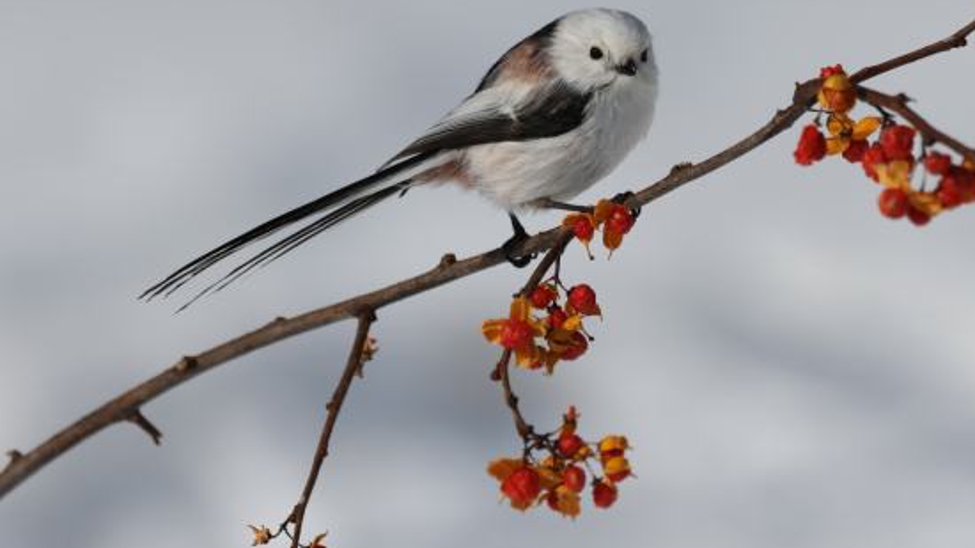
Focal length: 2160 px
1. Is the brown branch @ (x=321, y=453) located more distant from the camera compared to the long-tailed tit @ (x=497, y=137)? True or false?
False.
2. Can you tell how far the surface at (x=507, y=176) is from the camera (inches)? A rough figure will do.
22 inches.
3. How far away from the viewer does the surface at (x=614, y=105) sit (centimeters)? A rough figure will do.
55 centimeters.
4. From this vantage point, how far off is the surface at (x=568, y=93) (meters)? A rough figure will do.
0.55 meters.
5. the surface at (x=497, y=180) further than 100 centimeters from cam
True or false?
False.
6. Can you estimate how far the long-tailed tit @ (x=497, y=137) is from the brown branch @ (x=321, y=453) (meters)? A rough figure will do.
0.15 meters.
